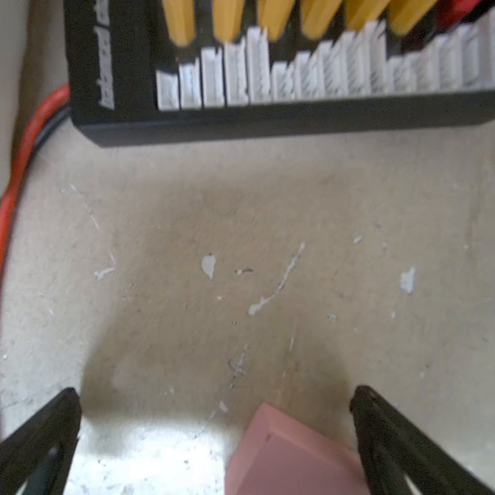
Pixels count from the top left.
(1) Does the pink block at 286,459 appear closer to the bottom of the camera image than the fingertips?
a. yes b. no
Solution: a
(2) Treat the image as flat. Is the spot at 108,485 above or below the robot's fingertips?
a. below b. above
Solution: a
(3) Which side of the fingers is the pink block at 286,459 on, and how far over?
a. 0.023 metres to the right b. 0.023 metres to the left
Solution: a
